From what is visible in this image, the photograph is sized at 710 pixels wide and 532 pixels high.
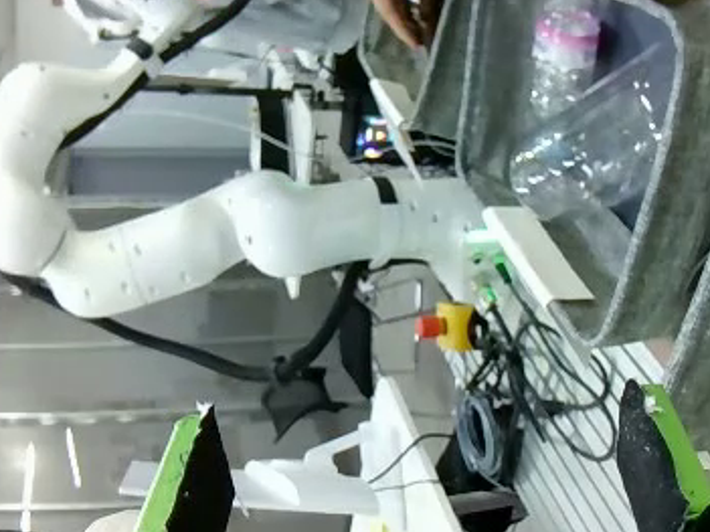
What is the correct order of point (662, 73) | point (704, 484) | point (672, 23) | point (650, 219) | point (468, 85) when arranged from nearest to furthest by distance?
1. point (704, 484)
2. point (672, 23)
3. point (650, 219)
4. point (662, 73)
5. point (468, 85)

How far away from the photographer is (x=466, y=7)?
2.132 ft

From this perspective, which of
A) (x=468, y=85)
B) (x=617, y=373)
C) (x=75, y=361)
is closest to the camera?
(x=468, y=85)

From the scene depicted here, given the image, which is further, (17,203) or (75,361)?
(75,361)

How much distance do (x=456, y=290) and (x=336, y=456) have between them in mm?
459

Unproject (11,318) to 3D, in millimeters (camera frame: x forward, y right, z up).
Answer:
(4087, -2068, -323)

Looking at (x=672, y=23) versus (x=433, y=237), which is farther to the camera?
(x=433, y=237)

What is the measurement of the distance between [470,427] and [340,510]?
0.250 meters

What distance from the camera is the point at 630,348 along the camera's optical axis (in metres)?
0.790

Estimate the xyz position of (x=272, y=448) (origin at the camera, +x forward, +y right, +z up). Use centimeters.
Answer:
(372.2, -43.4, -94.4)

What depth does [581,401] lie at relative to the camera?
2.888 feet

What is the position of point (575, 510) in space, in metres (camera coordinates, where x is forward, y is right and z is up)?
(0.894, 0.285, -0.321)

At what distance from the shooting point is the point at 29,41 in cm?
480.2

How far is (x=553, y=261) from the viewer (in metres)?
0.542

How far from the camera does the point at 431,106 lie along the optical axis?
0.719m

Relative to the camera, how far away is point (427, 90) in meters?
0.706

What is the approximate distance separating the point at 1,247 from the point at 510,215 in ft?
1.971

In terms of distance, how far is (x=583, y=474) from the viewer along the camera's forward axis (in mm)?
876

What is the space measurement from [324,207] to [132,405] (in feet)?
10.412

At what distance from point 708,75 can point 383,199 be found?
63.2 centimetres

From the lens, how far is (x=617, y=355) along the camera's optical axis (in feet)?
2.645

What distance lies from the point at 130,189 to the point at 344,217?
467.4 cm

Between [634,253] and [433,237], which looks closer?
[634,253]
